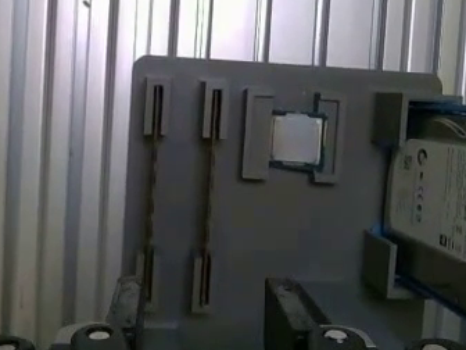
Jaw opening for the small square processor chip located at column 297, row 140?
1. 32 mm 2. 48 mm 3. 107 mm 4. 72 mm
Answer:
1. 32 mm
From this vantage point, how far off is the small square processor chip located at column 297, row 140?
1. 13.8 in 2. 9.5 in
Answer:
1. 13.8 in
